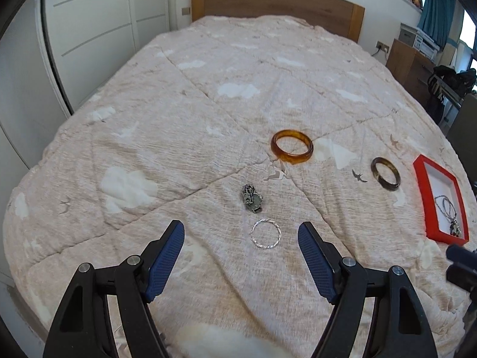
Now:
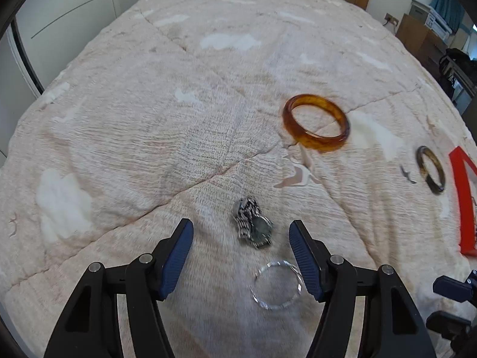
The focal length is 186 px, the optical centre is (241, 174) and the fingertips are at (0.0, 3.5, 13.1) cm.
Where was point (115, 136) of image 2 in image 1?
[171, 151]
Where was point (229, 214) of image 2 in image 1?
[239, 192]
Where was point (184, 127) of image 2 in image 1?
[215, 148]
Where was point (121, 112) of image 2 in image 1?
[173, 136]
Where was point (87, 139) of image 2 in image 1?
[148, 150]
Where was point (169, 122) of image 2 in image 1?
[205, 145]
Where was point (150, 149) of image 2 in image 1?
[195, 159]
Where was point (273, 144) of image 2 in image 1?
[264, 159]
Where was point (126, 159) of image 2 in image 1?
[180, 164]
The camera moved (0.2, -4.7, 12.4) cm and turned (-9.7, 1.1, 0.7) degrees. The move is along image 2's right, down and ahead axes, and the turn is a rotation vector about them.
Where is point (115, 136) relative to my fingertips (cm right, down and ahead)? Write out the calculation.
In image 1: (171, 151)
Lens distortion: too large to triangulate
Depth by eye ≈ 14.4 cm
Right of the camera ≈ -11.9 cm
Down from the camera ≈ -3.6 cm
From the fingertips = (right, down, depth) - fingertips = (-11.9, -3.6, 14.4) - (0.0, 3.5, 13.1) = (-11.9, -7.1, 1.3) cm
Between the fingers? no
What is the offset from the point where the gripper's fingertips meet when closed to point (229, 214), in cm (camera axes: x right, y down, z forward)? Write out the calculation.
In image 1: (239, 192)
Lens distortion: small
With the camera's turn undone = (239, 192) rotated by (9.7, -1.1, -0.7) degrees = (235, 160)
Shift in y = 160 - 214 = -54 px
Pixels from centre = 160 - 174 = -14 px
Depth = (focal length * move down - pixels from centre * move ahead) / shift = (186 * (-4.7) - (-14) * 12.4) / (-54) = (-874.2 - (-173.6)) / (-54) = -700.6 / (-54) = 13.0 cm
Right of the camera = (x - centre x) * depth / focal length = (229 - 241) * 13.0 / 186 = -0.8 cm
Down from the camera = (y - centre y) * depth / focal length = (214 - 174) * 13.0 / 186 = 2.8 cm
From the fingertips = (right, down, depth) - fingertips = (-0.8, 2.8, 13.0) - (0.0, 3.5, 13.1) = (-0.8, -0.7, -0.1) cm
Between the fingers? yes
